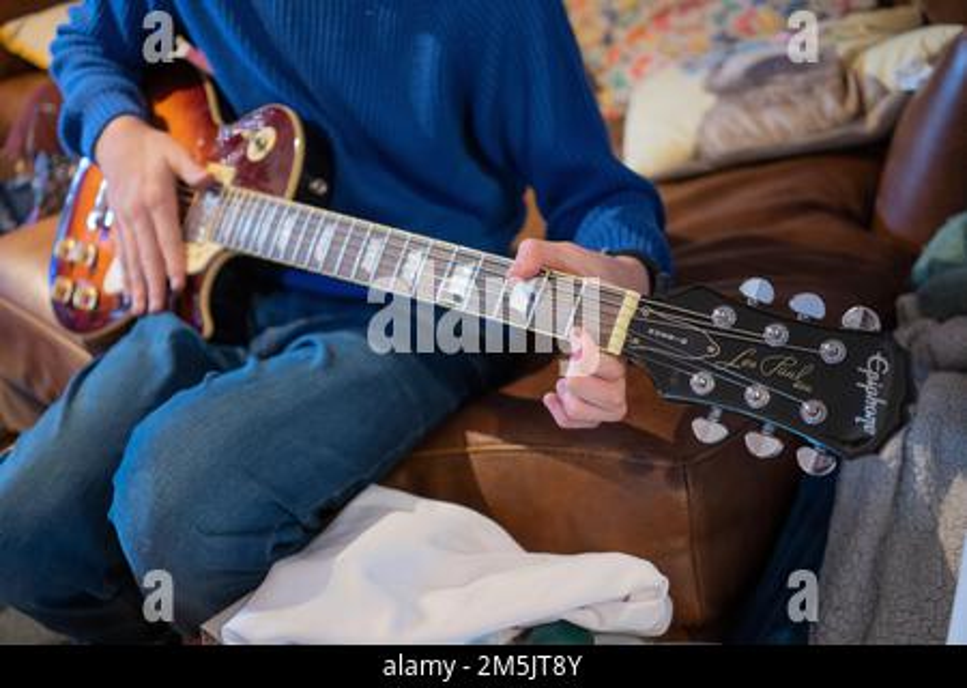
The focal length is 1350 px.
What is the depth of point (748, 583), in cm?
123.1
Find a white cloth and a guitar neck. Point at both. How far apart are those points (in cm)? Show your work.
White cloth: at (441, 581), depth ≈ 112.8 cm
Guitar neck: at (409, 265), depth ≈ 113.9 cm
Offset in the image plane ≈ 26.6 cm
Depth offset = 113.9 − 112.8 = 1.1 cm
Total distance = √(offset in the image plane² + depth offset²) = √(26.6² + 1.1²) = 26.6 cm
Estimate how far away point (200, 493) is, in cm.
111.8
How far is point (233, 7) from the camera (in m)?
1.237
